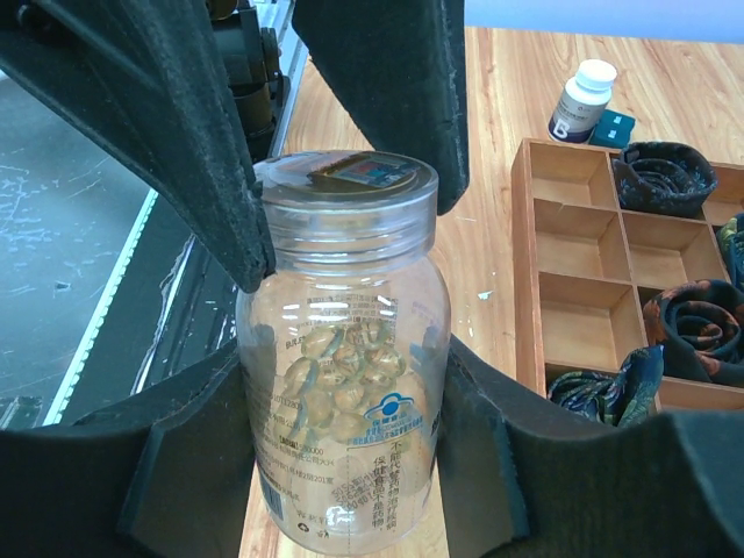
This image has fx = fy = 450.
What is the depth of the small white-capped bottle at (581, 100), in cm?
49.1
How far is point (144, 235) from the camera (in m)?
0.450
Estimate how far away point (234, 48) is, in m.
0.416
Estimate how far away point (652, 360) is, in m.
0.300
